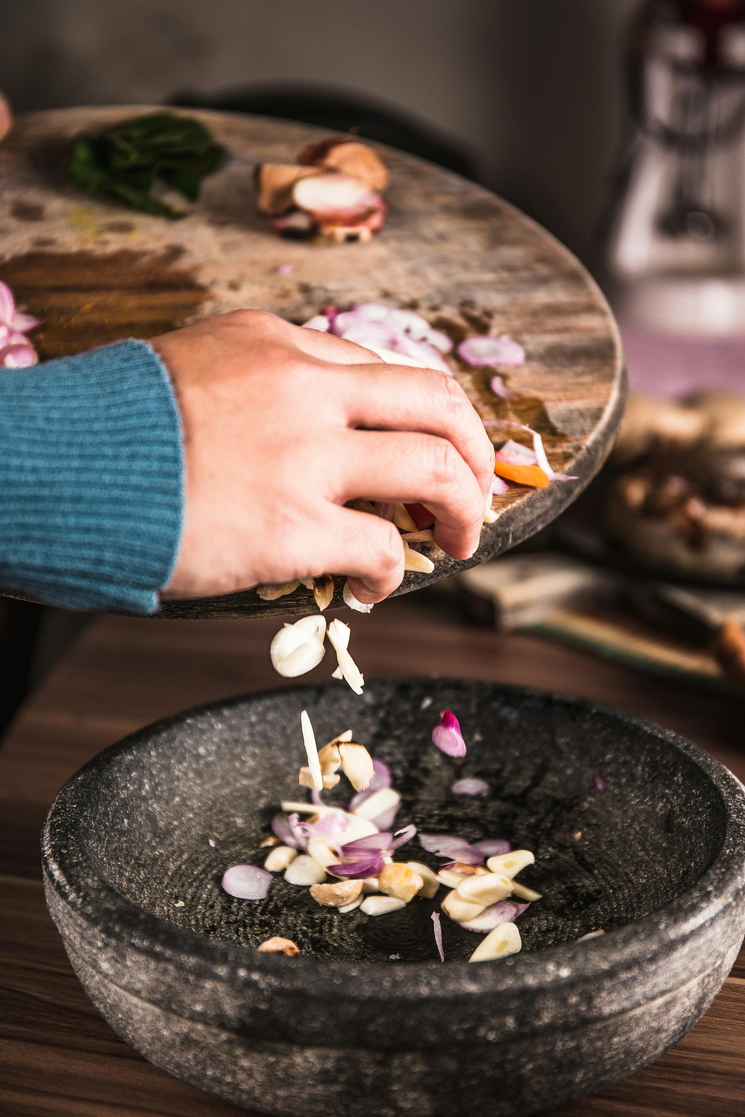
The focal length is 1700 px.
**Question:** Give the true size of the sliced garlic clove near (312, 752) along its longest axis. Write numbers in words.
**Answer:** Three centimetres

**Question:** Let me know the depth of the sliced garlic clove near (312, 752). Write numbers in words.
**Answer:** Fifty-six centimetres

